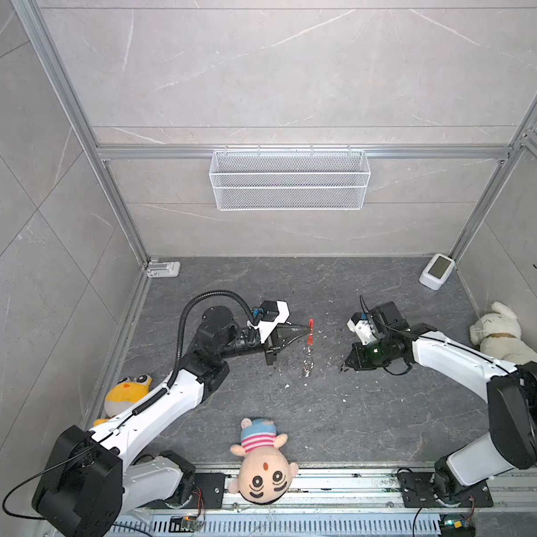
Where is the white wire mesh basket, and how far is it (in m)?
(341, 185), 0.899 m
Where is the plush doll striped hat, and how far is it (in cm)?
(266, 473), 70.1 cm
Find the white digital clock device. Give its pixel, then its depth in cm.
(441, 266), 114.9 cm
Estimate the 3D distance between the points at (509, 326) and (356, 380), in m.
0.463
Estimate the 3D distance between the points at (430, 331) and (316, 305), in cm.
48.5
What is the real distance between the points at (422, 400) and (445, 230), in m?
0.628
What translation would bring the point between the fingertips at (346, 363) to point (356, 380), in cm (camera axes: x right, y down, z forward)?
3.4, 5.6, 2.8
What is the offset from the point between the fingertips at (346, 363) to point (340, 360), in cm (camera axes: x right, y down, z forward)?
-0.5, 0.8, 7.2
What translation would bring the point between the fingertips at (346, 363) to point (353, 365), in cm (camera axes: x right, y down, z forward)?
0.0, -1.5, -9.2
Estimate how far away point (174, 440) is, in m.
0.824
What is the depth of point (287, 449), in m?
0.811
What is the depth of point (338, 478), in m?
0.776
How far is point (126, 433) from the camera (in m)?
0.449
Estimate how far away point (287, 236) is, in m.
1.198
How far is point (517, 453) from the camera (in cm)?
45.5
